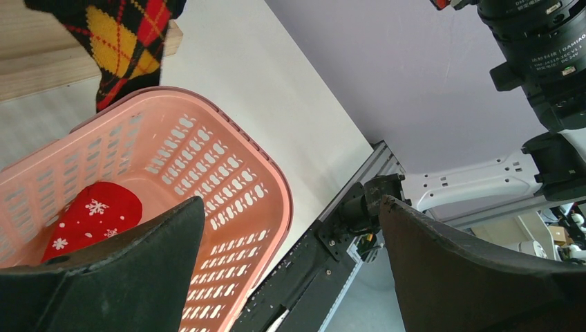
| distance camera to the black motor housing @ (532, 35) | 20 cm. |
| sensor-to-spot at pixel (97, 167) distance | 31 cm. |
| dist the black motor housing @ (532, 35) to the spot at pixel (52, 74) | 50 cm. |
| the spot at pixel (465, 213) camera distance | 85 cm. |
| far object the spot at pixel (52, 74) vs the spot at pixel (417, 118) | The spot at pixel (417, 118). |
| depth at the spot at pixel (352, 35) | 75 cm. |
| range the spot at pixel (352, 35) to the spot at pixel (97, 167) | 66 cm. |
